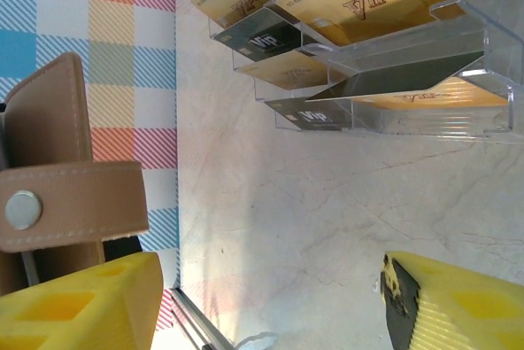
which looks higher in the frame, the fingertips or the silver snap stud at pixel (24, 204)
The silver snap stud at pixel (24, 204)
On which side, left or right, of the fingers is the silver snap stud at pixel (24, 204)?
Left
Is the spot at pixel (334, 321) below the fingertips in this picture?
Yes
